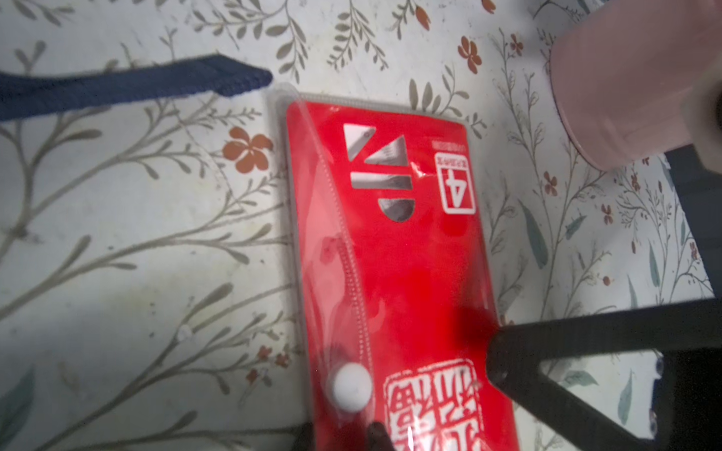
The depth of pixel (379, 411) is 3.8 inches.
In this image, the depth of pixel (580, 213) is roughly 8.2 inches.
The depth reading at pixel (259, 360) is 3.6 inches.
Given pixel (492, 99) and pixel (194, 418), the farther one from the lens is pixel (492, 99).
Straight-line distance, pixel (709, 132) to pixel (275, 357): 6.6 inches.
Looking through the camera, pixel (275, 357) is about 3.7 inches away.
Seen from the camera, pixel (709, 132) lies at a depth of 5.1 inches.
